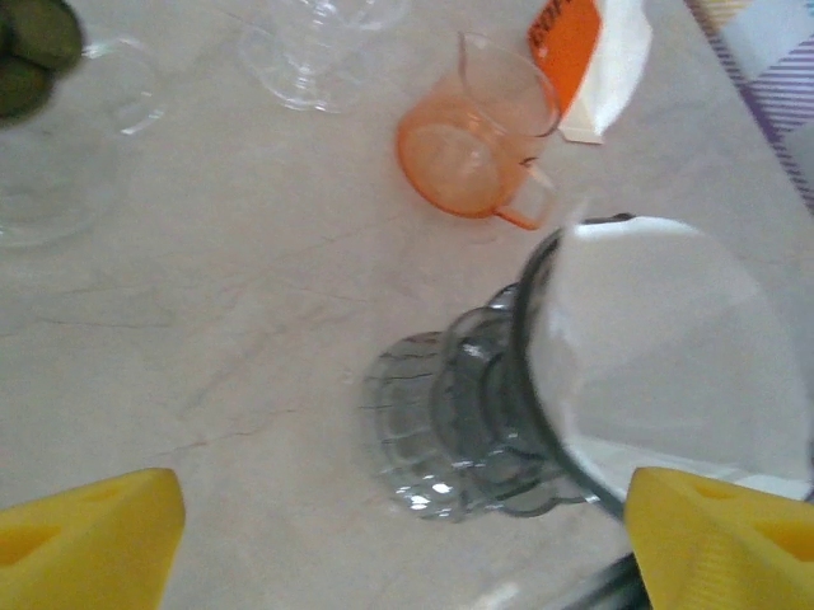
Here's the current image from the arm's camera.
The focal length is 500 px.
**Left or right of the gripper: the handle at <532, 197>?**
Right

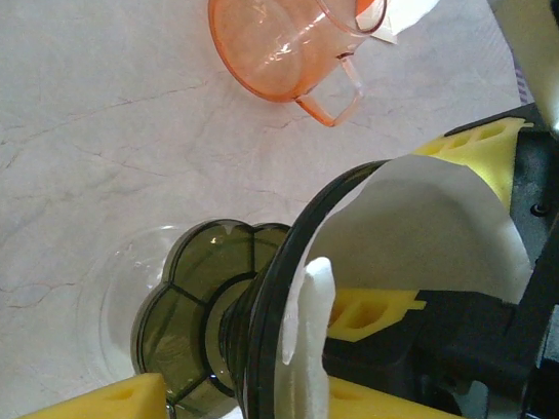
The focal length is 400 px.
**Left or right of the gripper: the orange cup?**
Right

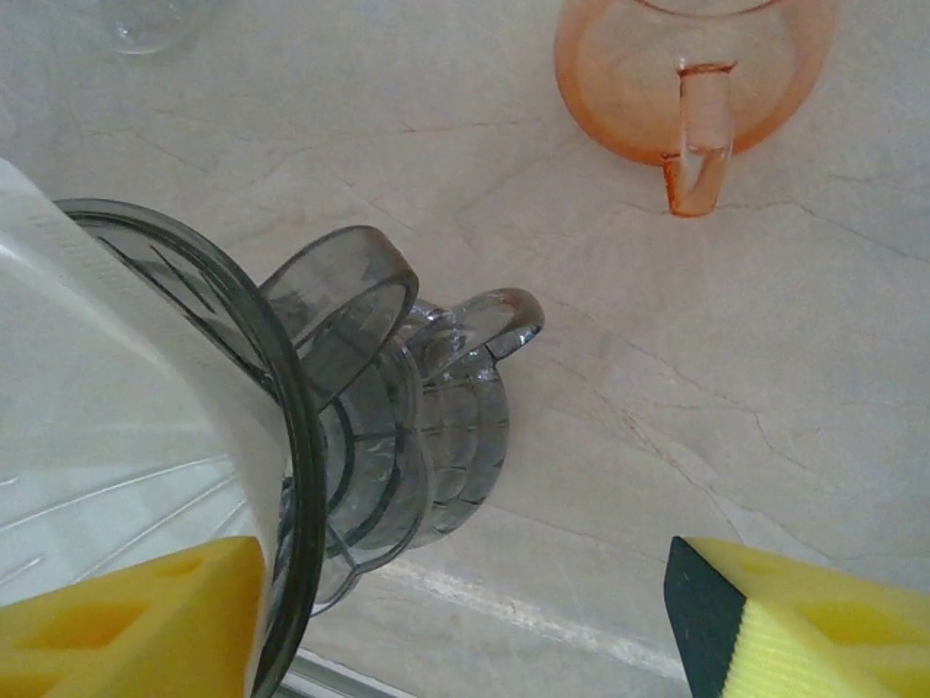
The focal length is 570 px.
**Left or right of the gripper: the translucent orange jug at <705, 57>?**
Right

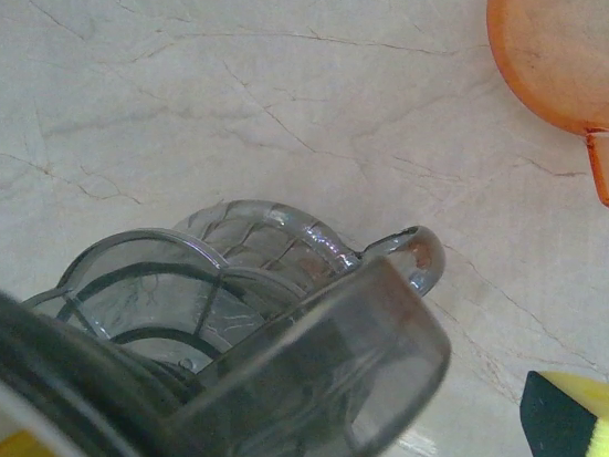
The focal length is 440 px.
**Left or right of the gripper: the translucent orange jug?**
Right

